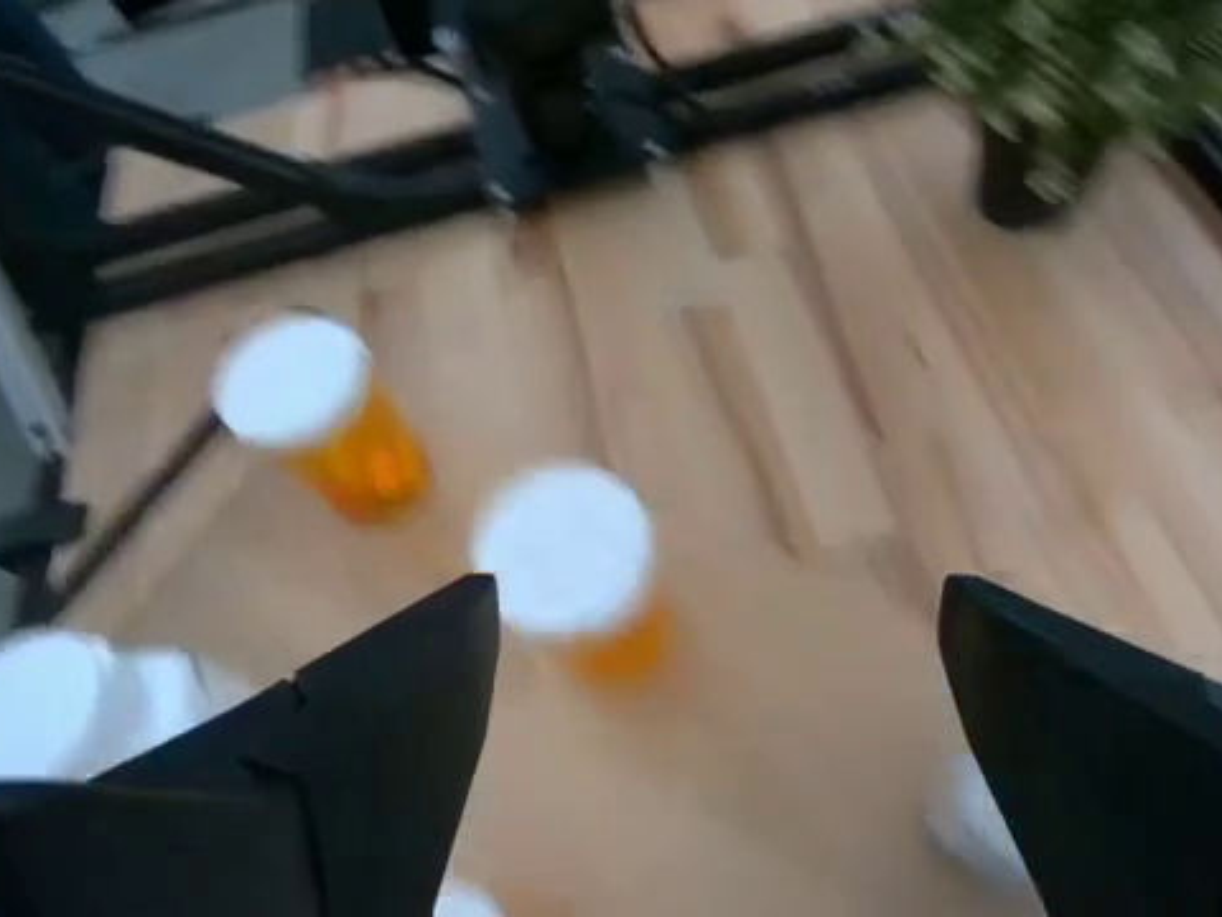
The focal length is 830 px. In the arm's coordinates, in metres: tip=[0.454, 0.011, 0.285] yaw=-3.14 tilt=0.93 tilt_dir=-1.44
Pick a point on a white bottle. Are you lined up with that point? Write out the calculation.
White bottle: at (64, 704)
Going straight down, the gripper lands at: (773, 803)
Error right in the picture ≈ -0.156 m
Error up in the picture ≈ 0.008 m
Picture right, in the arm's axes = (cos(yaw), sin(yaw)) = (cos(-3.14), sin(-3.14)) = (-1.000, -0.002)
Picture up, in the arm's axes = (-sin(yaw), cos(yaw)) = (0.002, -1.000)
Move = error right × picture right + error up × picture up = -0.156 × (-1.000, -0.002) + 0.008 × (0.002, -1.000) = (0.156, -0.008) m
Goal = tip + move = (0.454, 0.011) + (0.156, -0.008) = (0.610, 0.003) m
Distance to move = √(0.156² + (-0.008)²) = 0.156 m
Lined up (within 0.02 m)? 0.156 ≥ 0.02, so no
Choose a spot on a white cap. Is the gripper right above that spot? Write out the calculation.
White cap: at (291, 370)
Going straight down, the gripper lands at: (773, 803)
Error right in the picture ≈ -0.132 m
Error up in the picture ≈ 0.110 m
Picture right, in the arm's axes = (cos(yaw), sin(yaw)) = (cos(-3.14), sin(-3.14)) = (-1.000, -0.002)
Picture up, in the arm's axes = (-sin(yaw), cos(yaw)) = (0.002, -1.000)
Move = error right × picture right + error up × picture up = -0.132 × (-1.000, -0.002) + 0.110 × (0.002, -1.000) = (0.132, -0.110) m
Goal = tip + move = (0.454, 0.011) + (0.132, -0.110) = (0.586, -0.099) m
Distance to move = √(0.132² + (-0.110)²) = 0.172 m
Lined up (within 0.02 m)? 0.172 ≥ 0.02, so no
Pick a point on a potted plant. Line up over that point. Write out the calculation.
Potted plant: at (1083, 75)
Going straight down, the gripper lands at: (773, 803)
Error right in the picture ≈ 0.157 m
Error up in the picture ≈ 0.297 m
Picture right, in the arm's axes = (cos(yaw), sin(yaw)) = (cos(-3.14), sin(-3.14)) = (-1.000, -0.002)
Picture up, in the arm's axes = (-sin(yaw), cos(yaw)) = (0.002, -1.000)
Move = error right × picture right + error up × picture up = 0.157 × (-1.000, -0.002) + 0.297 × (0.002, -1.000) = (-0.156, -0.297) m
Goal = tip + move = (0.454, 0.011) + (-0.156, -0.297) = (0.298, -0.286) m
Distance to move = √((-0.156)² + (-0.297)²) = 0.335 m
Lined up before moving (within 0.02 m)? 0.335 ≥ 0.02, so no
